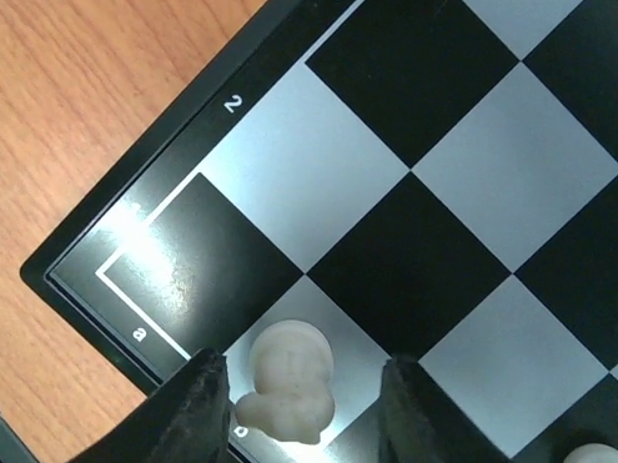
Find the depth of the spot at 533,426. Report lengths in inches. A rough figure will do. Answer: 4
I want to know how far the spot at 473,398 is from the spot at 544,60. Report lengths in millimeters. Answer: 74
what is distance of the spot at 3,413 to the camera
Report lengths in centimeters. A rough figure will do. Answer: 13
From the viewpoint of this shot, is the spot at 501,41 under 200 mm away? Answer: Yes.
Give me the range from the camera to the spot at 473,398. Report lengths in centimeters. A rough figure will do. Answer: 11
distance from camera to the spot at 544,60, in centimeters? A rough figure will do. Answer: 10
